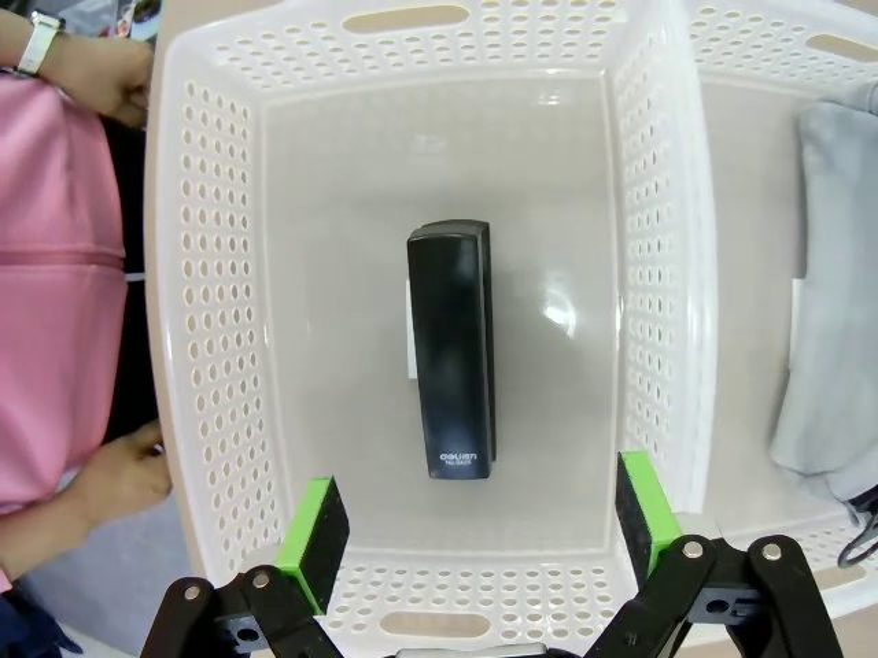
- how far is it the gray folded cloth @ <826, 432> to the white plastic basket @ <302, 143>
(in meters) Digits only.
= 0.316
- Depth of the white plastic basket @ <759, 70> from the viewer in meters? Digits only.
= 0.196
